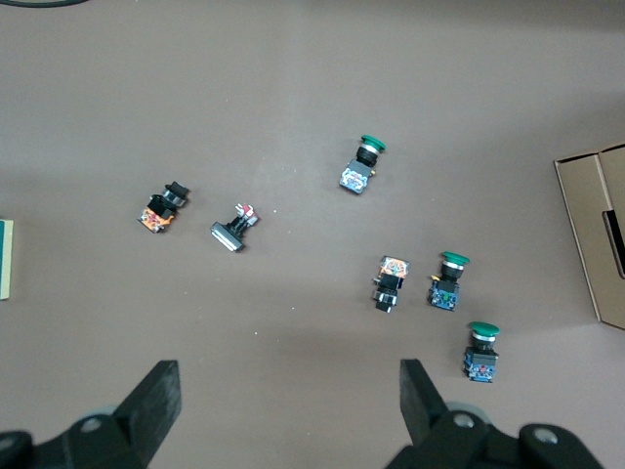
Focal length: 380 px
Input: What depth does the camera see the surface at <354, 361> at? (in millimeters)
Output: 557 millimeters
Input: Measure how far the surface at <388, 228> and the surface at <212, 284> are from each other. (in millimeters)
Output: 273 millimeters
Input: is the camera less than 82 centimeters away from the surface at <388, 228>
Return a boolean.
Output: true
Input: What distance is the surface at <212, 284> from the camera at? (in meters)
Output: 0.563 meters
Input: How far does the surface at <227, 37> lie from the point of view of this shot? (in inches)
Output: 21.8 inches
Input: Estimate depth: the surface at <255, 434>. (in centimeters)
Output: 56.7 centimeters
